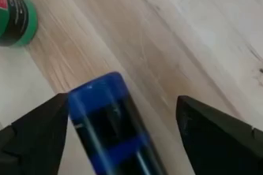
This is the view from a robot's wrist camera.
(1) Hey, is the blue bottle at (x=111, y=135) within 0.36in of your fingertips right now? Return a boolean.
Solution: false
